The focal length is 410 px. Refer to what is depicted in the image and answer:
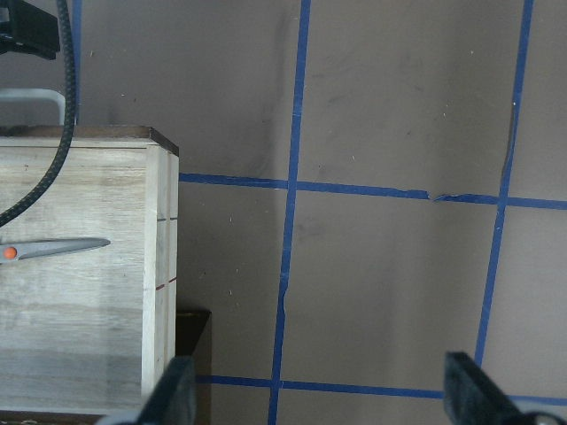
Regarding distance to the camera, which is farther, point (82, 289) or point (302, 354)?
point (302, 354)

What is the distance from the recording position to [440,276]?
0.474 m

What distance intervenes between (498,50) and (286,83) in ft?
0.755

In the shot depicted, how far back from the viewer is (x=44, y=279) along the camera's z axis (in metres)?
0.352

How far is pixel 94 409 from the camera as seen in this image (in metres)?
0.352

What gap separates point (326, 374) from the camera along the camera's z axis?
489 mm

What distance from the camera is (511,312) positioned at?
479 mm

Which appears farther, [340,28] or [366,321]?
[366,321]

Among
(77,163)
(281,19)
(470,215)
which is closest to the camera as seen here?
(77,163)

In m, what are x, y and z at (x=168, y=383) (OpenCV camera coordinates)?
(-0.035, 0.051, 0.124)

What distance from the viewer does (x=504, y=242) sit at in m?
0.468

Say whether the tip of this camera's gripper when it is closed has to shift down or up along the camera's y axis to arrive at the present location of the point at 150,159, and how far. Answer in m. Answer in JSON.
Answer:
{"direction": "up", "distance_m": 0.098}

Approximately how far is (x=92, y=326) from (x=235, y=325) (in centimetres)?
17.1

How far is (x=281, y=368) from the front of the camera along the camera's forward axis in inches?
19.21

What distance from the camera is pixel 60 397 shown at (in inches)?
13.84

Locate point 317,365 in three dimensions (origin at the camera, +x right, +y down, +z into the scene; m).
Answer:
(0.039, 0.179, 0.488)

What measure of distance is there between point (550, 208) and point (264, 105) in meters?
0.342

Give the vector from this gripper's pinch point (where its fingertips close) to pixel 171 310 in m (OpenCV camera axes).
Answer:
(-0.109, 0.025, 0.193)

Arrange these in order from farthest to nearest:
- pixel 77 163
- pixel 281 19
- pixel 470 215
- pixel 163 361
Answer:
pixel 470 215 → pixel 281 19 → pixel 77 163 → pixel 163 361

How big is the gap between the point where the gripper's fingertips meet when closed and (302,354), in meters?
0.343

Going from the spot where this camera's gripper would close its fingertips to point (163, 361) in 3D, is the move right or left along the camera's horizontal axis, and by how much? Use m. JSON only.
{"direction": "left", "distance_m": 0.109}

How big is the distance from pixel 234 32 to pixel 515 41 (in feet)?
0.986

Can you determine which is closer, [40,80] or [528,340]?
[40,80]

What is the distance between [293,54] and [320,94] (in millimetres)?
51

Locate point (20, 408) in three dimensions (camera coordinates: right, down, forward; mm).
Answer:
(-227, 167, 351)

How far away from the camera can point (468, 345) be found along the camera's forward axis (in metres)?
0.485

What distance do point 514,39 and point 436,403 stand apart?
1.392 feet
